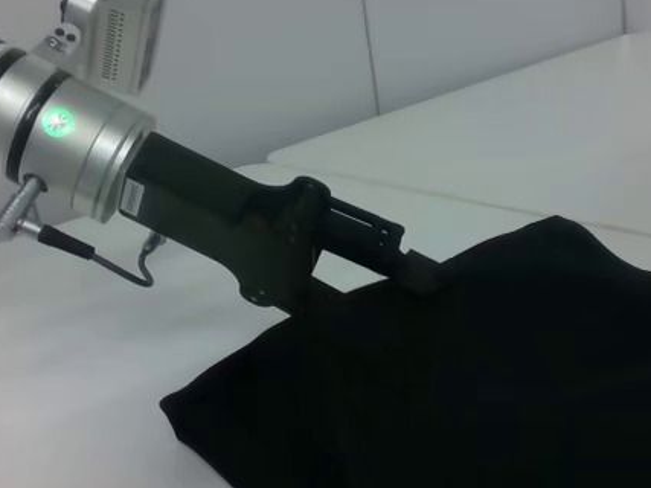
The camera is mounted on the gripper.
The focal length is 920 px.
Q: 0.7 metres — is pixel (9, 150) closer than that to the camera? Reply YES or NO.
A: YES
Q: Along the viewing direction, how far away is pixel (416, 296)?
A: 0.478 metres
